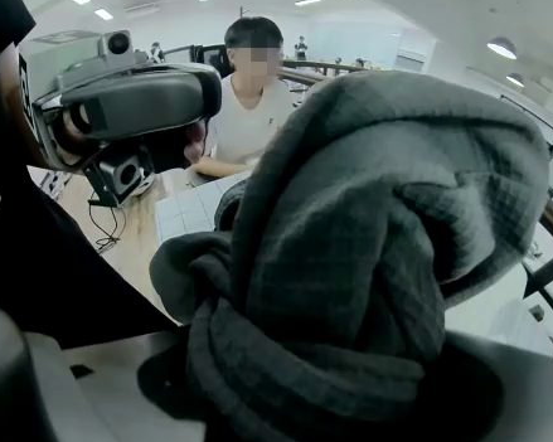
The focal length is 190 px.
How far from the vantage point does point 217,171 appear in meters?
0.794

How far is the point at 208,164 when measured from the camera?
79.3cm

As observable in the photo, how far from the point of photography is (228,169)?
78.9 centimetres

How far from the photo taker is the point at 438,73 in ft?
10.164

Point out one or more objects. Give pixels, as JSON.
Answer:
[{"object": "garment", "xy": [378, 253]}]

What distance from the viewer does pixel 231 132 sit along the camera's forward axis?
2.589 ft

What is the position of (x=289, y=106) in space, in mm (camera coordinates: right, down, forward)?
(44, -563, 856)

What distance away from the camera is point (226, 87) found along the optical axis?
2.175 feet

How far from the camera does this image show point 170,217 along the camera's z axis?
22.04 inches

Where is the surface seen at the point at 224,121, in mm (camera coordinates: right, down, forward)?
(-224, -409, 747)

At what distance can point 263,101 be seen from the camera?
75.9 centimetres
